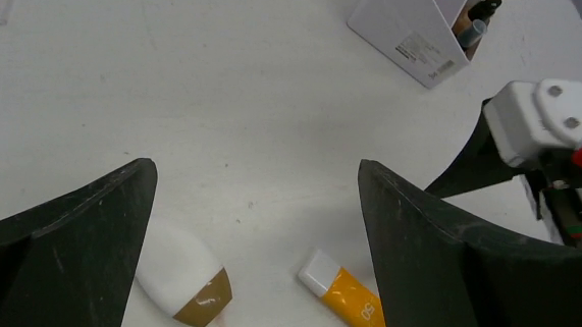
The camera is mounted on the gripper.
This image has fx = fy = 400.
Does a push to the right in the image carry the dark-capped bottle at (476,17) toward or away from the white cap at (320,273)?
a) away from
b) toward
a)
Trimming the picture from its left side, which would disappear sooner: the dark-capped bottle at (476,17) or the white cap at (320,273)?
a) the dark-capped bottle
b) the white cap
b)
